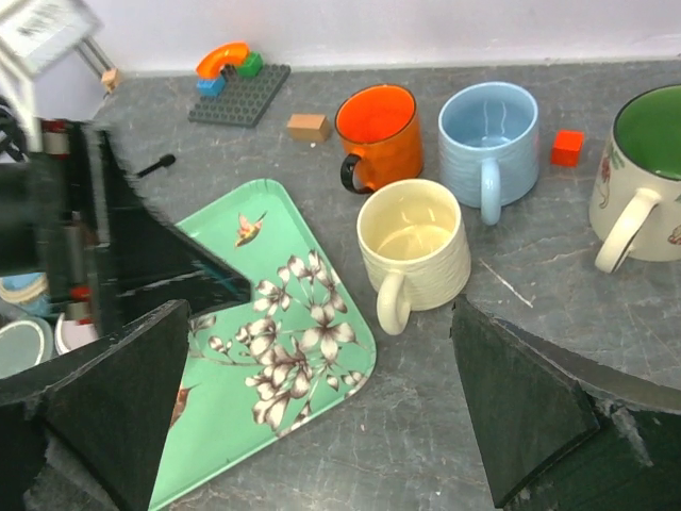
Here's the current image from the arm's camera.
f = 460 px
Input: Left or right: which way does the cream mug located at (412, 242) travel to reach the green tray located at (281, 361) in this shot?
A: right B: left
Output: B: left
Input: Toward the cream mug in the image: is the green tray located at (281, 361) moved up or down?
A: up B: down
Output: A: up
